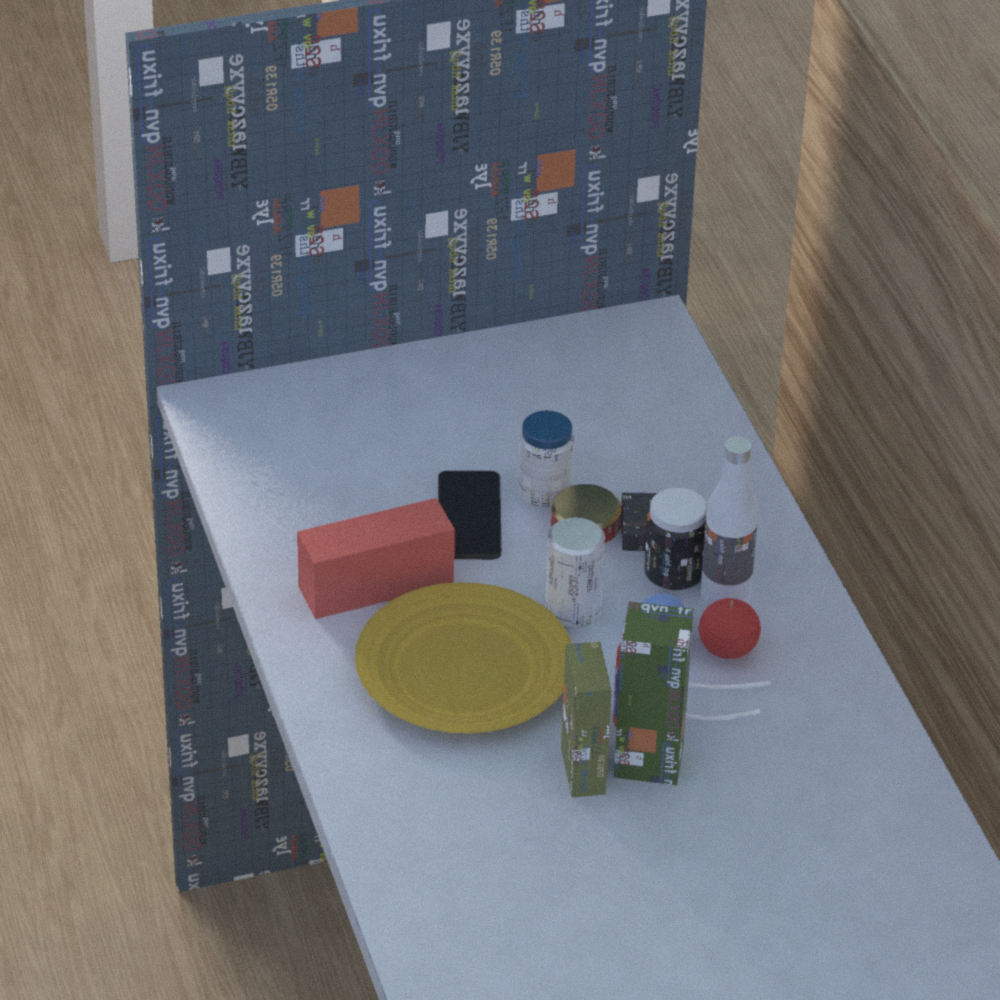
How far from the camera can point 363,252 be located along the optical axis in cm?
445.4

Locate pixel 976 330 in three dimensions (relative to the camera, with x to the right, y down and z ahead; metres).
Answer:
(0.554, -0.197, 4.121)

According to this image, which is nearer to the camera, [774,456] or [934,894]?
[934,894]

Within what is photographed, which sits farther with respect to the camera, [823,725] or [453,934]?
[823,725]

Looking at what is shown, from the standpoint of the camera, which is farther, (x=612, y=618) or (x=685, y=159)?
(x=685, y=159)

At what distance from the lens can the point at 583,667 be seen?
3.880 meters

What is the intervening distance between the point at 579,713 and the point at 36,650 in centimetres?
179.7

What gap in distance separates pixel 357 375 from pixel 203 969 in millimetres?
977

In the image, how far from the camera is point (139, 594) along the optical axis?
5.580m

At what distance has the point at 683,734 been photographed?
3.985m

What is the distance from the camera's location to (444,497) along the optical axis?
4.328 metres

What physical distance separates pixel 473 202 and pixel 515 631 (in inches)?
24.13

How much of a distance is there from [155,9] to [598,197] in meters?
2.528

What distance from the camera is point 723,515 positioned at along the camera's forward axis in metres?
4.105

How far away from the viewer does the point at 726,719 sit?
405.3 cm

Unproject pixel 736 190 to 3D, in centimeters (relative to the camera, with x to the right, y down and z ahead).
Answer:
(43.0, -56.2, 643.2)

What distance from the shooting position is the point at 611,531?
4271mm
